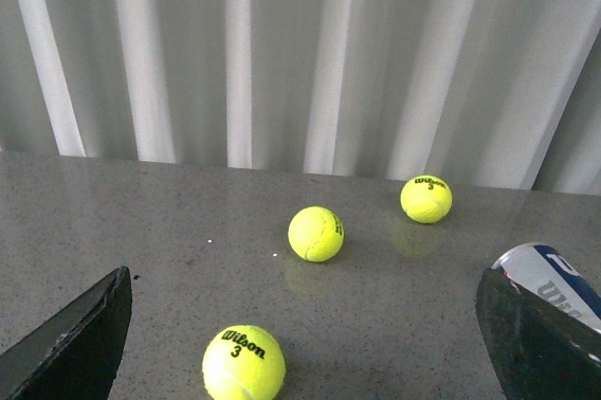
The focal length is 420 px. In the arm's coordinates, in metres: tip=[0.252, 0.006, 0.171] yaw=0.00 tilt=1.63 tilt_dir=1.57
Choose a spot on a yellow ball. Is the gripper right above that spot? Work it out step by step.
Yellow ball: pixel (244, 365)
Going straight down, the gripper lands: below the image
Gap right in the image ≈ -0.015 m
Gap up in the image ≈ 0.149 m
Image right, in the arm's axes = (cos(yaw), sin(yaw)) = (cos(0.00), sin(0.00)) = (1.000, 0.000)
Image up, in the arm's axes = (-sin(yaw), cos(yaw)) = (0.000, 1.000)
Move = gap right × image right + gap up × image up = -0.015 × (1.000, 0.000) + 0.149 × (0.000, 1.000) = (-0.015, 0.149) m
Target = tip + move = (0.252, 0.006) + (-0.015, 0.149) = (0.237, 0.155) m
Distance to move = √((-0.015)² + 0.149²) = 0.150 m
Lined up (within 0.02 m)? 0.150 ≥ 0.02, so no
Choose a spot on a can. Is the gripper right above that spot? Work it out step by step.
Can: pixel (533, 265)
Going straight down, the gripper lands: below the image
Gap right in the image ≈ 0.223 m
Gap up in the image ≈ 0.204 m
Image right, in the arm's axes = (cos(yaw), sin(yaw)) = (cos(0.00), sin(0.00)) = (1.000, 0.000)
Image up, in the arm's axes = (-sin(yaw), cos(yaw)) = (0.000, 1.000)
Move = gap right × image right + gap up × image up = 0.223 × (1.000, 0.000) + 0.204 × (0.000, 1.000) = (0.223, 0.204) m
Target = tip + move = (0.252, 0.006) + (0.223, 0.204) = (0.475, 0.210) m
Distance to move = √(0.223² + 0.204²) = 0.302 m
Lined up (within 0.02 m)? 0.302 ≥ 0.02, so no
